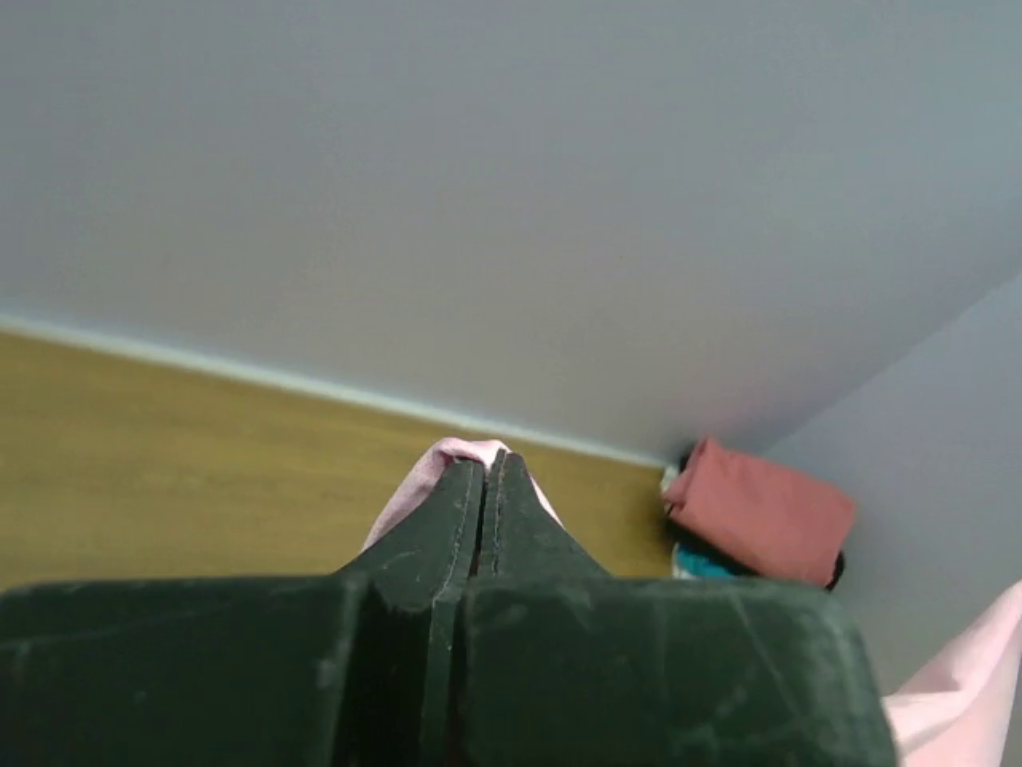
What's the minimum gripper opening that fits around the cloth at (768, 515)?
A: 34.8 centimetres
B: 72.1 centimetres
C: 24.2 centimetres
D: 50.1 centimetres
C
